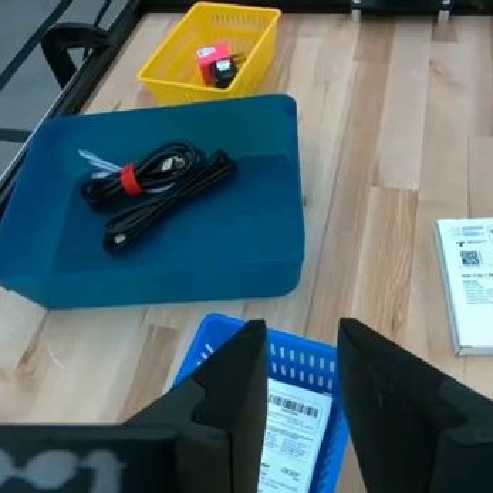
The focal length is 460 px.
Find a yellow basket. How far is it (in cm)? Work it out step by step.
Position in the image: (237, 26)
Opposite edges: (156, 50), (271, 61)
Size in the image = sqrt((271 - 156)^2 + (61 - 50)^2) = 116 px
True size: about 13.2 cm
Depth = focal length * true size / size in the image = 460 * 13.2 / 116 = 52.3 cm
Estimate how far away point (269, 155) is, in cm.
48.2
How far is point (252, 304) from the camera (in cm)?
39.0
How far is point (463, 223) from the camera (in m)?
0.388
